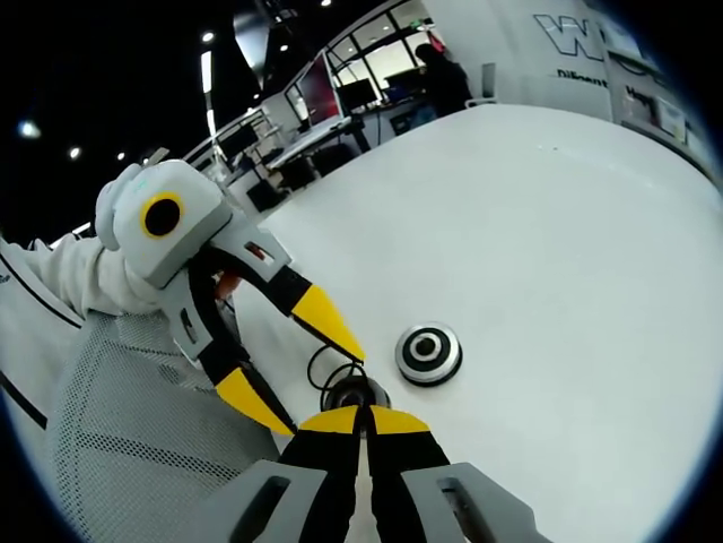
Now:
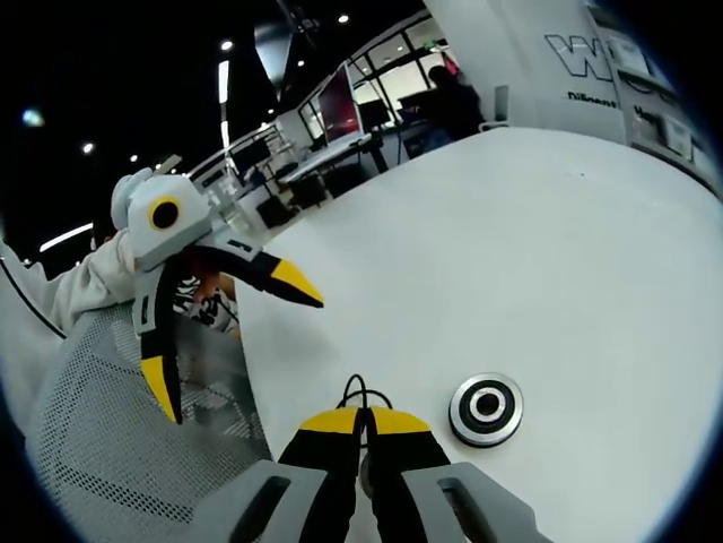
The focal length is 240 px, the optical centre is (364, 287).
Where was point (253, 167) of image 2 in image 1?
[241, 153]
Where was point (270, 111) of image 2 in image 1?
[256, 96]
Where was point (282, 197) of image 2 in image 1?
[272, 180]
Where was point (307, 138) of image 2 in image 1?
[295, 120]
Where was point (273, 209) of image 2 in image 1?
[263, 193]
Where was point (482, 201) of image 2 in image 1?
[450, 177]
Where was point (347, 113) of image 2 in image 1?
[328, 98]
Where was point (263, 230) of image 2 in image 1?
[254, 213]
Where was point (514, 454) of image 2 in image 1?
[456, 395]
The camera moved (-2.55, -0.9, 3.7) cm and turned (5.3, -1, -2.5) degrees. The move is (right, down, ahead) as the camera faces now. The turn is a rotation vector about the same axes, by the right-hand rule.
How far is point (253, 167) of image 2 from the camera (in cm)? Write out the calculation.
In image 1: (241, 153)
Lens distortion: too large to triangulate
Depth ≈ 301.1 cm
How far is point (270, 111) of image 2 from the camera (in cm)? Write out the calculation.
In image 1: (256, 96)
Lens distortion: too large to triangulate
Depth ≈ 357.3 cm
